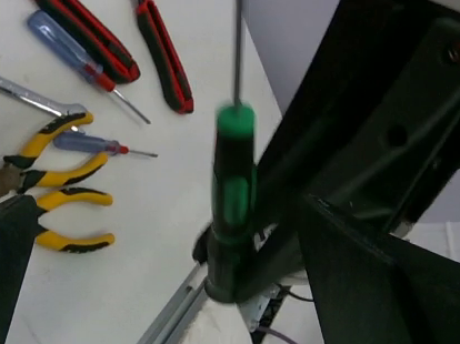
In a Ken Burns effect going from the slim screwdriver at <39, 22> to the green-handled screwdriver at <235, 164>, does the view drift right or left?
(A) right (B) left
A
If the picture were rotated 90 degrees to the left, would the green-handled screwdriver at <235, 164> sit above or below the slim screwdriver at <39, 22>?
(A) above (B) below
A
